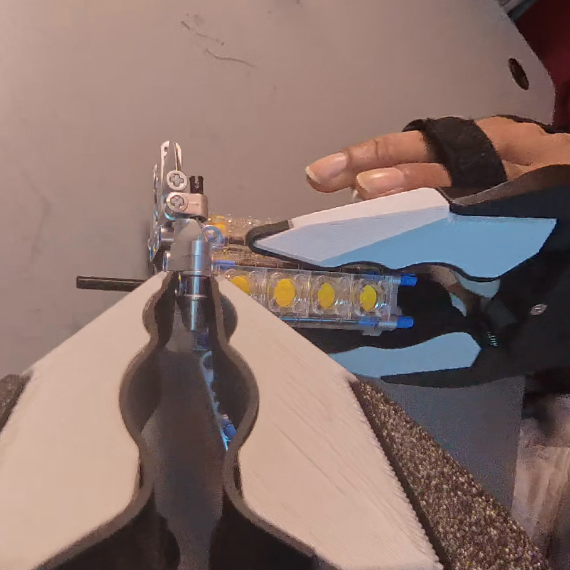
distance pixel (184, 464) and pixel (27, 564)
(in millimetres) Tell me briefly.
Answer:
The straight-line distance between pixel (184, 464) and pixel (27, 564) is 134 mm.
Quick one: pixel (27, 564) nearer the lens than pixel (284, 51)?
Answer:
yes
what's the real distance pixel (56, 233) to pixel (318, 219)
(in millimetres) Tell me briefly.
Answer:
A straight line from pixel (56, 233) to pixel (318, 219) would be 97 mm long.
the camera and pixel (371, 245) more than 100 mm apart?
Answer:
yes
Guess how far pixel (318, 219) is from the lens. (in millimetres) Tell me briefly.
Answer:
Pixel (318, 219) has a depth from the camera of 179 mm.
What's the depth of pixel (56, 233) in this frame in millimetres? Tell me briefly.
Answer:
Pixel (56, 233) sits 182 mm from the camera.
